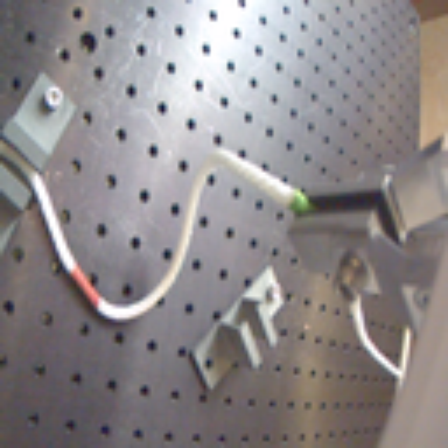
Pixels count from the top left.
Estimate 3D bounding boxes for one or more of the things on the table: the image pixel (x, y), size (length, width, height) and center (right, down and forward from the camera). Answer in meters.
- gray metal bracket: [232, 337]; [0.090, 0.033, 0.029]; [0.020, 0.061, 0.278] m

